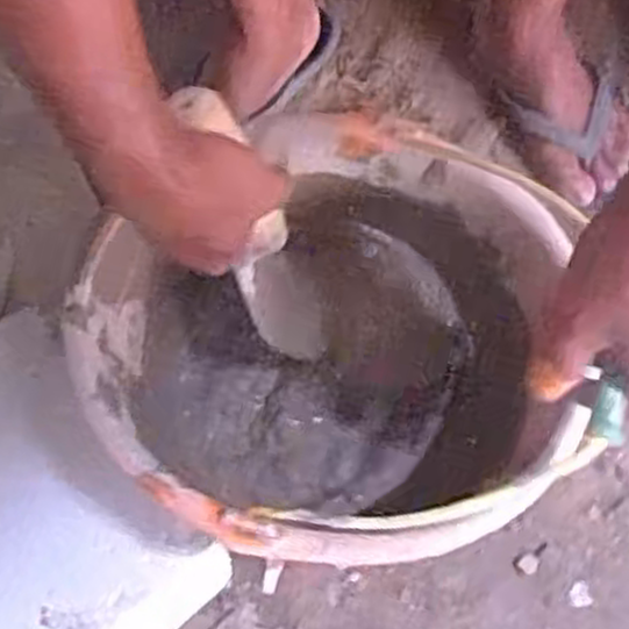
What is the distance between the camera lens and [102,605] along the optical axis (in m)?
0.603

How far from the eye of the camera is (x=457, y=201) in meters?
0.605

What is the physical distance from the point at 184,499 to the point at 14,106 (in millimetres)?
538

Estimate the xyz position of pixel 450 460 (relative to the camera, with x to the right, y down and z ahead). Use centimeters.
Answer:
(9.6, 10.1, 64.8)

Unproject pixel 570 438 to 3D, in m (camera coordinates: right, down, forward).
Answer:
(0.145, 0.069, 0.521)

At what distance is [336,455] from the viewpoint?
0.651m

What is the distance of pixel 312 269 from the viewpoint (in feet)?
2.183

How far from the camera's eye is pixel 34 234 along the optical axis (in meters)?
0.821

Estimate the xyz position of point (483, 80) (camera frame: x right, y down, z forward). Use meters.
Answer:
(0.163, -0.226, 0.860)

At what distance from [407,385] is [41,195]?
0.395 metres

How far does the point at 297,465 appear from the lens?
65.1cm

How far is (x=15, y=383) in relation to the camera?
67.3 cm

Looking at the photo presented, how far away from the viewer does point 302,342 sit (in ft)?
2.133

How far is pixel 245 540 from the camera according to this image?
496mm
